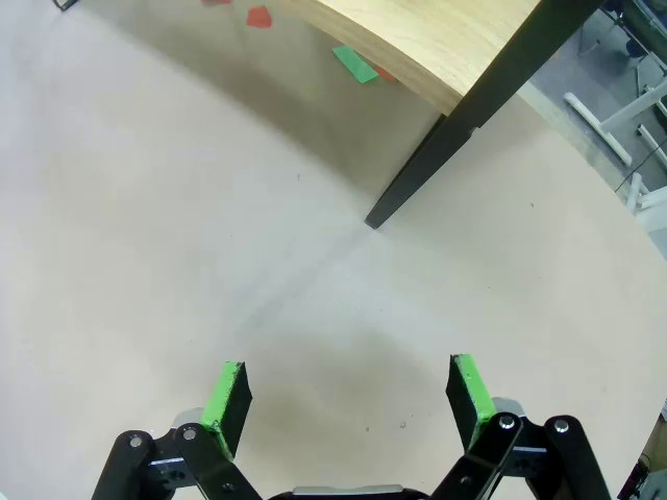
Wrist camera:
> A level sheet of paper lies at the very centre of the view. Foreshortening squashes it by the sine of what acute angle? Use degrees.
78 deg
